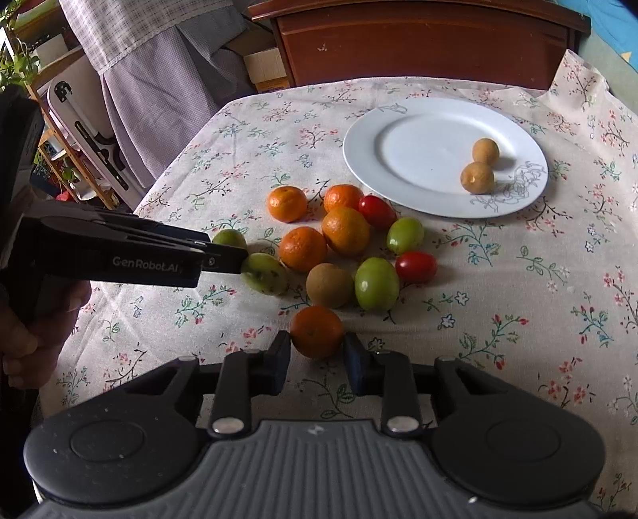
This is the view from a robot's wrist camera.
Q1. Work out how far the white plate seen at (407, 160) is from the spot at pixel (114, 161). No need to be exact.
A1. 84 cm

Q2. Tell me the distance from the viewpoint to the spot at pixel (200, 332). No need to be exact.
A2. 20 cm

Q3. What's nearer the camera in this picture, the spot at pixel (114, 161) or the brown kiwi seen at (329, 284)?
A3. the brown kiwi seen at (329, 284)

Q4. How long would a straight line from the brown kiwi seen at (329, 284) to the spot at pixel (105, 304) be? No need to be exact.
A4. 23 cm

